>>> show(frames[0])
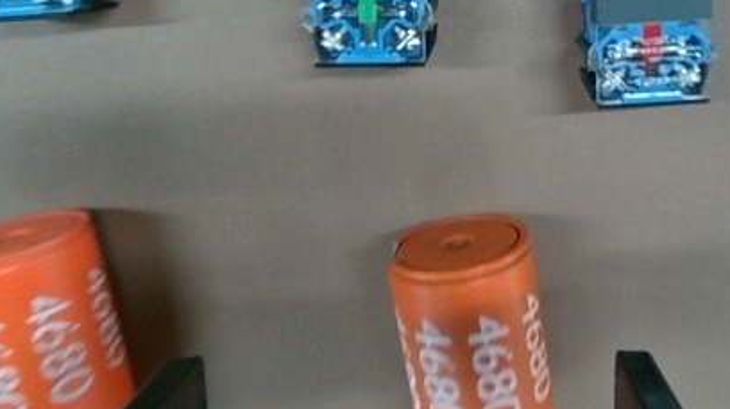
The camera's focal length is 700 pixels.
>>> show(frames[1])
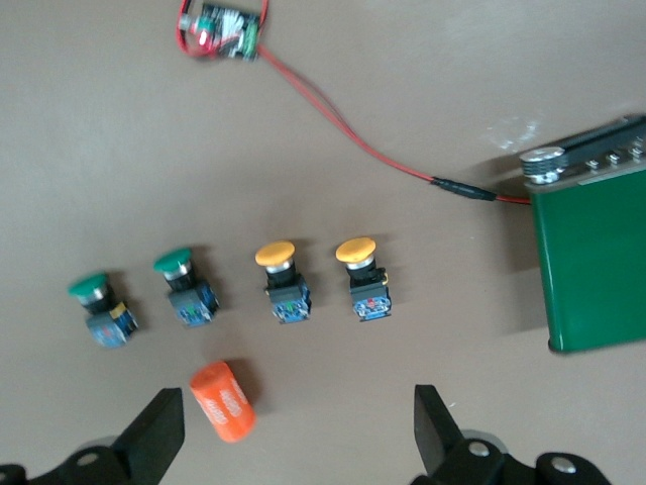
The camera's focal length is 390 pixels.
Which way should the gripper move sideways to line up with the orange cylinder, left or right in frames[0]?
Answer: Right
